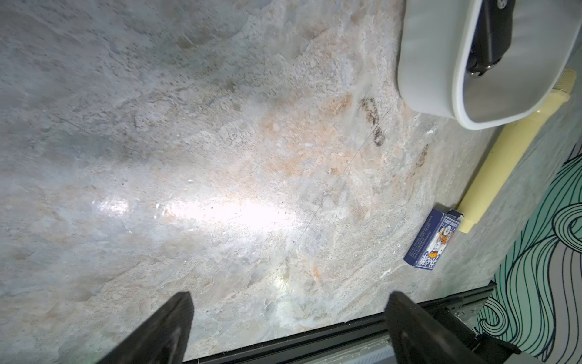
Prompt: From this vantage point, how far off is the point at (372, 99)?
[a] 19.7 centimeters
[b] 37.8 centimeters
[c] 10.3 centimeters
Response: [a] 19.7 centimeters

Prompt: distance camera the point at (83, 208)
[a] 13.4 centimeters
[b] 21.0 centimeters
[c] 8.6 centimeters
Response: [a] 13.4 centimeters

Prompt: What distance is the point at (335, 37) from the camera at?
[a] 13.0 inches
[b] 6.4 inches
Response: [b] 6.4 inches

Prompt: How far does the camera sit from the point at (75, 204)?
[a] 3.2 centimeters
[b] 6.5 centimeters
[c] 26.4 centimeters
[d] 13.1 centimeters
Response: [d] 13.1 centimeters

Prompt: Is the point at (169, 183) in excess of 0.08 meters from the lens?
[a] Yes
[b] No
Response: [a] Yes

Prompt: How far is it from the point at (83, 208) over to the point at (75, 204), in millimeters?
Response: 4 millimeters.

